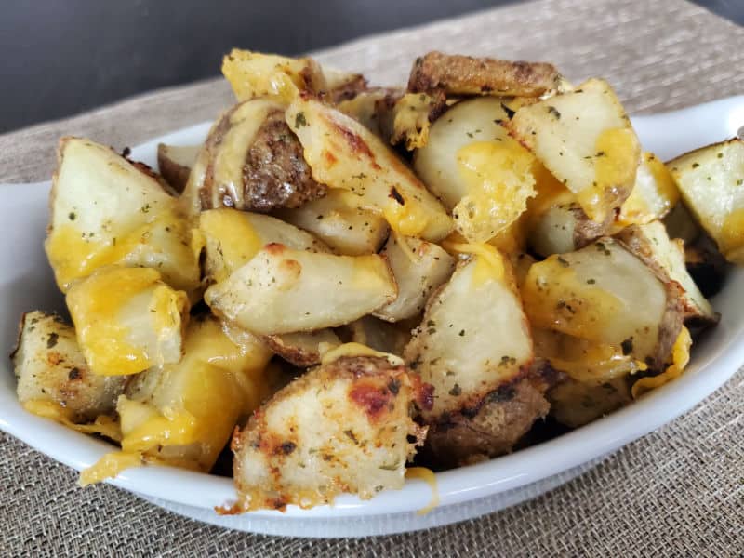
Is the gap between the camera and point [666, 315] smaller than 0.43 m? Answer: yes
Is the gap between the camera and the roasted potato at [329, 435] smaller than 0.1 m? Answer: no
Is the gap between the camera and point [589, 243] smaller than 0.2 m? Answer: no
